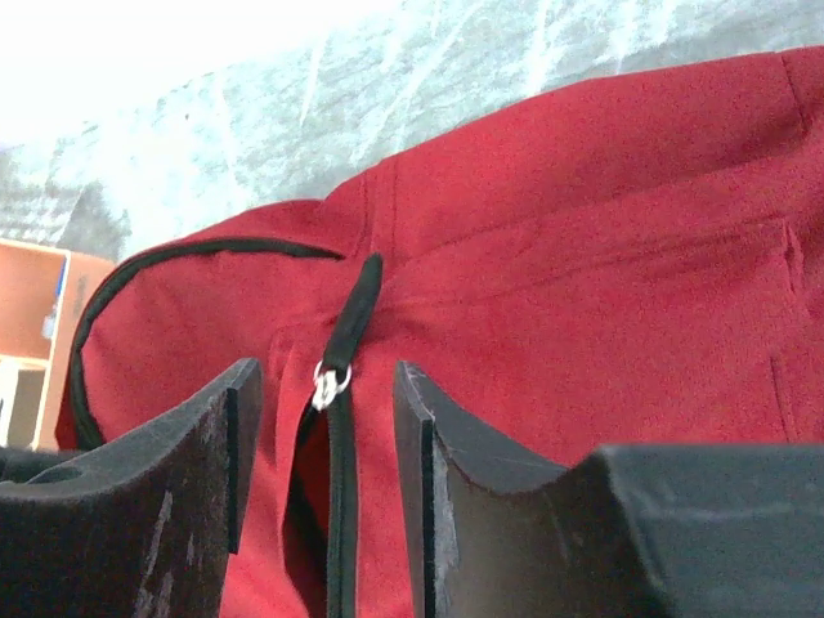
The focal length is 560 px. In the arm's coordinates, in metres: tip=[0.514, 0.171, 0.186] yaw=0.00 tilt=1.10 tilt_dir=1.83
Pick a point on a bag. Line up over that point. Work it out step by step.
Bag: at (609, 258)
Going straight down, the gripper lands at: (486, 388)
Offset right in the image ≈ 0.069 m
Offset up in the image ≈ 0.038 m
Image right, in the arm's axes = (cos(yaw), sin(yaw)) = (cos(0.00), sin(0.00)) = (1.000, 0.000)
Image up, in the arm's axes = (-sin(yaw), cos(yaw)) = (0.000, 1.000)
Move = offset right × image right + offset up × image up = 0.069 × (1.000, 0.000) + 0.038 × (0.000, 1.000) = (0.069, 0.038) m
Target = tip + move = (0.514, 0.171) + (0.069, 0.038) = (0.583, 0.209) m
Length of the move = √(0.069² + 0.038²) = 0.079 m
Lined up before moving (within 0.02 m)? 0.079 ≥ 0.02, so no
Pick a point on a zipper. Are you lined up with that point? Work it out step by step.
Zipper: at (237, 245)
Going straight down, the gripper lands at: (486, 388)
Offset right in the image ≈ -0.091 m
Offset up in the image ≈ 0.066 m
Image right, in the arm's axes = (cos(yaw), sin(yaw)) = (cos(0.00), sin(0.00)) = (1.000, 0.000)
Image up, in the arm's axes = (-sin(yaw), cos(yaw)) = (0.000, 1.000)
Move = offset right × image right + offset up × image up = -0.091 × (1.000, 0.000) + 0.066 × (0.000, 1.000) = (-0.091, 0.066) m
Target = tip + move = (0.514, 0.171) + (-0.091, 0.066) = (0.423, 0.237) m
Length of the move = √((-0.091)² + 0.066²) = 0.112 m
Lined up (within 0.02 m)? 0.112 ≥ 0.02, so no
